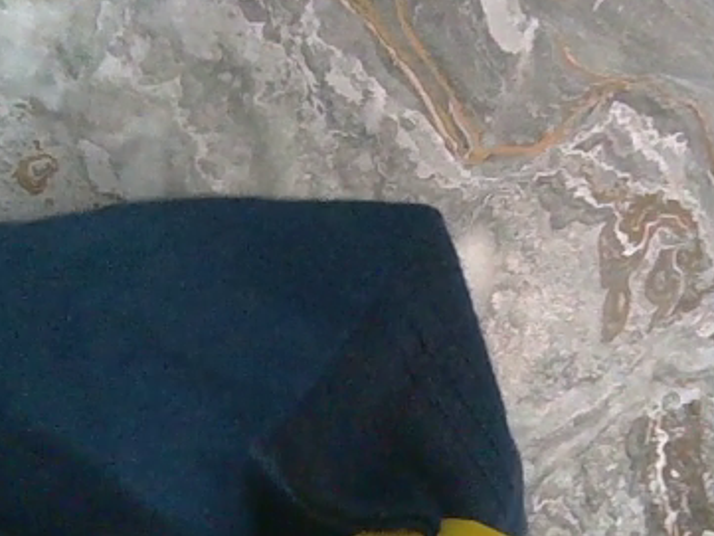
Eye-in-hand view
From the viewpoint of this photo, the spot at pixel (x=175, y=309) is 6.7 in away.
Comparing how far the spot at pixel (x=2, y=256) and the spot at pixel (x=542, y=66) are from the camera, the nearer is the spot at pixel (x=2, y=256).
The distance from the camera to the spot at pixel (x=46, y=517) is 6.4 in.
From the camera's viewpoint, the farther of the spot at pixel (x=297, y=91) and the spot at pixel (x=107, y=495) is the spot at pixel (x=297, y=91).
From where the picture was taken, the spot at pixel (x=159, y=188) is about 7.1 in away.
